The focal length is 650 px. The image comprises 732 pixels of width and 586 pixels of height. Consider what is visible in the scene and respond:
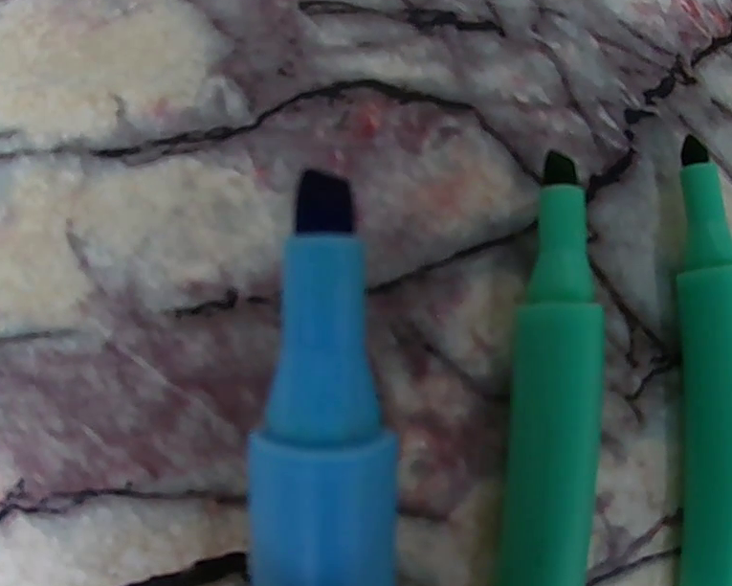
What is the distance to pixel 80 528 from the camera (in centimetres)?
9.2

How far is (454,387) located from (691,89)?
8.2cm

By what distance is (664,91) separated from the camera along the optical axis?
0.386ft

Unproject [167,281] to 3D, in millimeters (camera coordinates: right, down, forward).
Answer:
(-31, -2, 99)

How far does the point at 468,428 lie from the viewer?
103 millimetres

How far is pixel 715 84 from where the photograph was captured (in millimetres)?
121

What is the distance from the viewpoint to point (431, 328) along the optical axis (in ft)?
0.34

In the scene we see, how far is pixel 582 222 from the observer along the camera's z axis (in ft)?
0.33

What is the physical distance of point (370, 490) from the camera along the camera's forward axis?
0.06 metres

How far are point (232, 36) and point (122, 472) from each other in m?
0.08

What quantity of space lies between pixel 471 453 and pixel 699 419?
0.141 ft

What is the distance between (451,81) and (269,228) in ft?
0.14

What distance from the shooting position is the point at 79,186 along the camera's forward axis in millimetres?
98

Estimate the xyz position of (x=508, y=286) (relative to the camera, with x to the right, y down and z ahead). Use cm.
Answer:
(2.4, -0.1, 10.7)

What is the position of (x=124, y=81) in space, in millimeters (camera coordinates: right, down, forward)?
(-41, -36, 101)

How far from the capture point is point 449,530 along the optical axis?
0.332 ft

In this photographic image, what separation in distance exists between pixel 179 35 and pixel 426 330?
0.07m

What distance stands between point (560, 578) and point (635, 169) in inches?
2.96
